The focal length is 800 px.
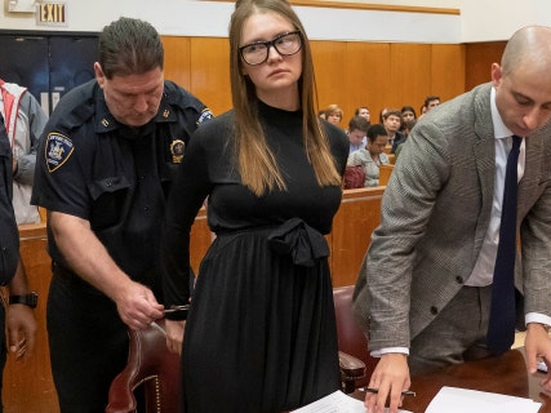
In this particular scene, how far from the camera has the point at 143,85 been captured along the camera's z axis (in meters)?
2.15

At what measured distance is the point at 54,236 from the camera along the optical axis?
2.27 m

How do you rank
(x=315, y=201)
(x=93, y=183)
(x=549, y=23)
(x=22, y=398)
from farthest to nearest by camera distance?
(x=549, y=23) > (x=22, y=398) > (x=93, y=183) > (x=315, y=201)

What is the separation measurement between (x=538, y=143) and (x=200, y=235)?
228 centimetres

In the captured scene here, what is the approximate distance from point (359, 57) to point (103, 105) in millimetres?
10499

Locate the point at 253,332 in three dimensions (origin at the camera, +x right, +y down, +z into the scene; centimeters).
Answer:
(-5, 28, 176)

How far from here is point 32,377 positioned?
11.0 feet

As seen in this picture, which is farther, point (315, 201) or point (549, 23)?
point (549, 23)

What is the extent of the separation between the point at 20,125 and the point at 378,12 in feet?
31.4

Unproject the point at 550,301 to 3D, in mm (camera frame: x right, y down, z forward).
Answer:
(678, 234, 2017)

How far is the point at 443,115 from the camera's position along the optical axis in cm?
196

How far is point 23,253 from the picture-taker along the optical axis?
3.34 meters

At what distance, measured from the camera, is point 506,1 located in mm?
12479

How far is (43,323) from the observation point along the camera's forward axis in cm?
340

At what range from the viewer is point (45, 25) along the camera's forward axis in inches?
370

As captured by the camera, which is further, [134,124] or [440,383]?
[134,124]

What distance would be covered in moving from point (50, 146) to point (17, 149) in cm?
166

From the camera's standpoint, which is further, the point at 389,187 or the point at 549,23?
the point at 549,23

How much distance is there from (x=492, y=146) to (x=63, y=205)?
1145mm

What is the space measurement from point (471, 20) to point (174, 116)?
11.7m

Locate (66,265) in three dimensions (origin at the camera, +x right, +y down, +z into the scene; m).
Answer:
(-0.61, 0.17, 2.33)

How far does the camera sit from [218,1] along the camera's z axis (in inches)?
427

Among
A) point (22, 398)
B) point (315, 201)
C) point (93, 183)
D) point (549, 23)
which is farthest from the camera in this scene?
point (549, 23)
